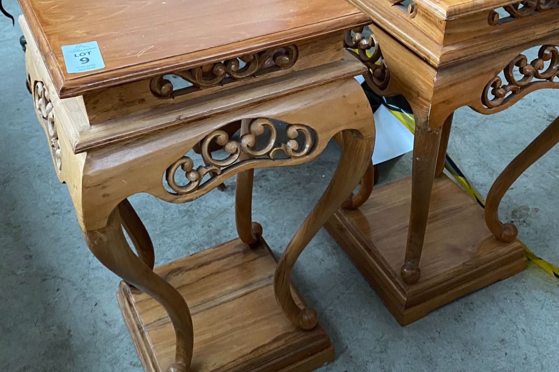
Q: I'd like to know which is nearer the camera: the square plinth base at pixel [220, 333] or the square wooden tabletop at pixel [171, 5]. Format: JSON
A: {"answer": "square wooden tabletop"}
Q: depth check: the spot at pixel [10, 262] vs the carved wooden side table at pixel [185, 141], which is farther
Format: JSON
A: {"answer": "spot at pixel [10, 262]"}
Q: distance camera the spot at pixel [526, 294]
Give it in feet. Format: JSON
A: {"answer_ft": 5.2}
Q: Which is nearer in depth, the spot at pixel [288, 183] or the spot at pixel [96, 70]? Format: JSON
A: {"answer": "spot at pixel [96, 70]"}
Q: Distance of the carved wooden side table at pixel [185, 141] relative to the square wooden tabletop at pixel [171, 5]? Give it in feet. Format: JSON
A: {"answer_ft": 0.7}
Q: Can you measure the spot at pixel [10, 262] to the square plinth base at pixel [220, 333]? Give it in feet. Format: JSON
A: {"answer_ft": 1.7}
